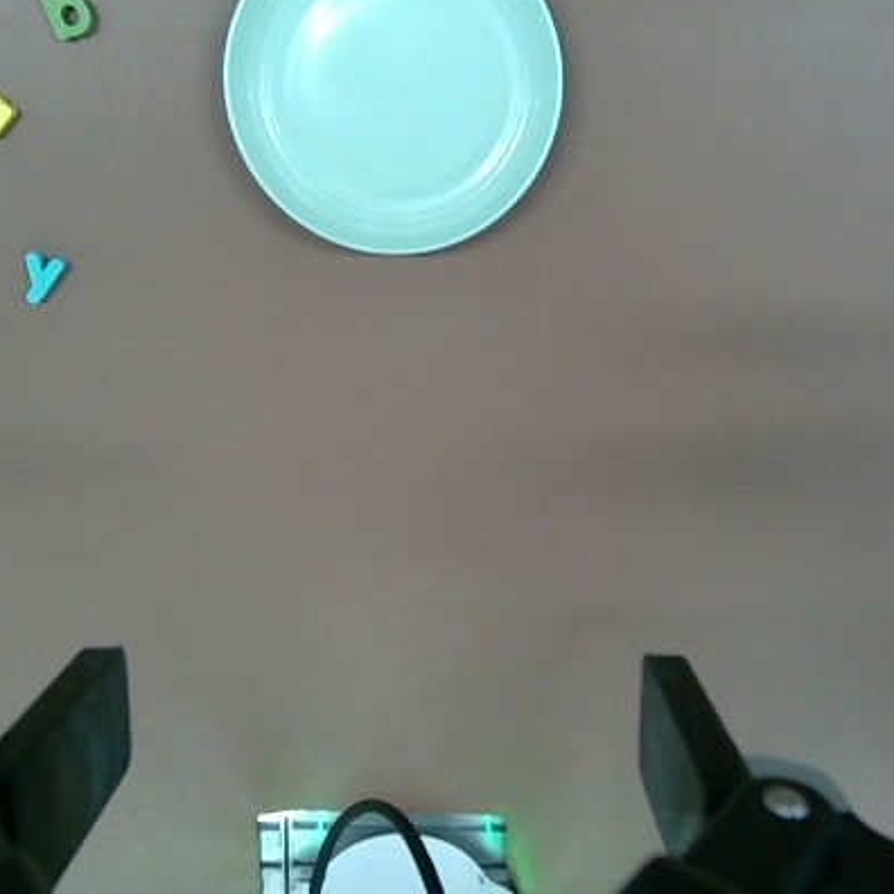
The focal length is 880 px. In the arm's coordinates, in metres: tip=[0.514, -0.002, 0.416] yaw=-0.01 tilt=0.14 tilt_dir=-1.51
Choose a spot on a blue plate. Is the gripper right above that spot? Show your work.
Blue plate: at (391, 53)
Spot straight below the gripper: (420, 287)
Error right in the image ≈ -0.014 m
Error up in the image ≈ 0.144 m
Image right, in the arm's axes = (cos(yaw), sin(yaw)) = (cos(-0.01), sin(-0.01)) = (1.000, -0.010)
Image up, in the arm's axes = (-sin(yaw), cos(yaw)) = (0.010, 1.000)
Move = error right · image right + error up · image up = -0.014 · (1.000, -0.010) + 0.144 · (0.010, 1.000) = (-0.013, 0.144) m
Goal = tip + move = (0.514, -0.002) + (-0.013, 0.144) = (0.501, 0.142) m
Length of the move = √((-0.013)² + 0.144²) = 0.145 m
Lined up (within 0.02 m)? 0.145 ≥ 0.02, so no
